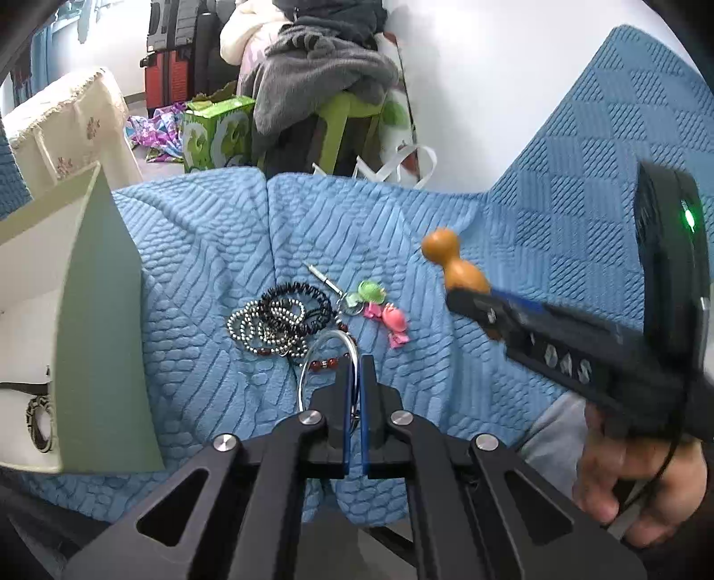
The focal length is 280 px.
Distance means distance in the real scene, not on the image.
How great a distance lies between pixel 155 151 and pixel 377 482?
128.9 centimetres

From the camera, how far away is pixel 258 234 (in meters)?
0.230

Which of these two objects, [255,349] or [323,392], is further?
[255,349]

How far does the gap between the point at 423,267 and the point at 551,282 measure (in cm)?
22.5

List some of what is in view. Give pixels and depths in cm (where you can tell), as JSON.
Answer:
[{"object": "silver bangle", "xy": [308, 370]}, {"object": "open box", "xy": [102, 312]}, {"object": "blue quilted cover", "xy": [446, 402], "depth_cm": 20.3}]

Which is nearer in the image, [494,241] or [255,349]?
[255,349]

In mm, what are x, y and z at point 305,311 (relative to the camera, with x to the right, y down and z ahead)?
(-36, 13, 206)

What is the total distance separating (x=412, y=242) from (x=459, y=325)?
0.330ft

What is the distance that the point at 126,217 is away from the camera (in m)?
0.211

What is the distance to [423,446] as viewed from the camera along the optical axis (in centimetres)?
6.4

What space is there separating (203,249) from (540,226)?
0.435 metres

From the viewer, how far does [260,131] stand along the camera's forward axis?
0.528m

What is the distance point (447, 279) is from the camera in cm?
17.5

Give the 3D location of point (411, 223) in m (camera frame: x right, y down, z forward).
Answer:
(0.070, -0.086, 0.319)

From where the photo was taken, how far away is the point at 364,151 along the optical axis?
0.733 metres

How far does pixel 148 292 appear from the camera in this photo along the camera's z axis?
0.592 feet

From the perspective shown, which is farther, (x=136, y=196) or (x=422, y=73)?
(x=422, y=73)

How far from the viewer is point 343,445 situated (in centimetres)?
6.9
